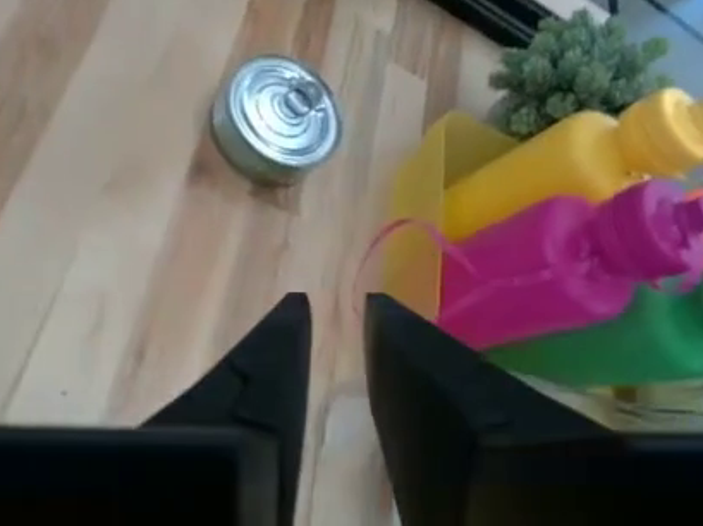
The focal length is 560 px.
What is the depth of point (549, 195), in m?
0.344
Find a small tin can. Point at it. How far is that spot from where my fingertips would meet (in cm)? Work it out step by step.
Where the fingertips would meet: pixel (337, 314), depth ≈ 10.9 cm
Small tin can: pixel (274, 116), depth ≈ 36.9 cm
Forward = object depth - fingertip depth = 36.9 - 10.9 = 26.0 cm
Right of the fingertips ≈ -1.7 cm
Down from the fingertips ≈ -8.7 cm
Straight-line distance = sqrt(forward^2 + right^2 + down^2) = sqrt(26.0^2 + (-1.7)^2 + (-8.7)^2) = 27.5 cm
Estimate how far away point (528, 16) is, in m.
0.594
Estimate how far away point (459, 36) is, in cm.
55.1
